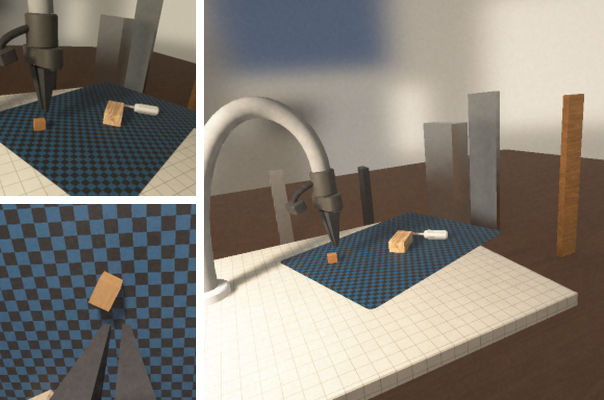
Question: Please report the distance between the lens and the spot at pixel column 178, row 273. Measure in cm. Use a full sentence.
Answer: Seen from the camera, the spot at pixel column 178, row 273 lies at a depth of 13.5 cm.

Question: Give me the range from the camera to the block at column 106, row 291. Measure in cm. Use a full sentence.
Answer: The camera is separated from the block at column 106, row 291 by 13.7 cm.

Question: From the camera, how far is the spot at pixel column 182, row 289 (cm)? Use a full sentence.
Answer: Along the camera's viewing axis, the spot at pixel column 182, row 289 is 14.1 cm out.

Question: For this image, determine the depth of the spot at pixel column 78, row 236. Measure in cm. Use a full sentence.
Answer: The spot at pixel column 78, row 236 lies at roughly 14.2 cm from the camera.

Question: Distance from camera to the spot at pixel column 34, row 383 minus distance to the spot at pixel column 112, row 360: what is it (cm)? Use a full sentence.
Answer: The distance from the camera to the spot at pixel column 34, row 383 exceeds that to the spot at pixel column 112, row 360 by 4.0 cm.

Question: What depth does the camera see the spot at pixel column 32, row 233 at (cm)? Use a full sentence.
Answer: Seen from the camera, the spot at pixel column 32, row 233 lies at a depth of 15.1 cm.

